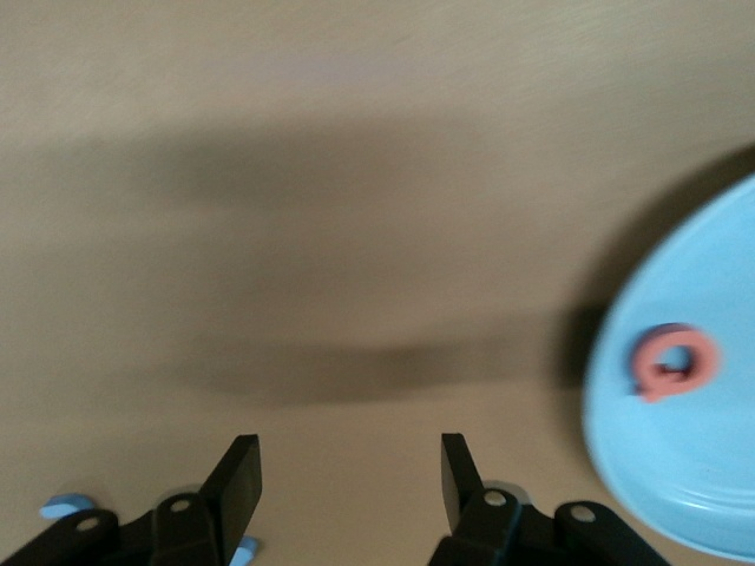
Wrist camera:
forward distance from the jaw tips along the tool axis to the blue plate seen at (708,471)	50 mm
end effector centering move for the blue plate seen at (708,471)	Right 170 mm, down 37 mm
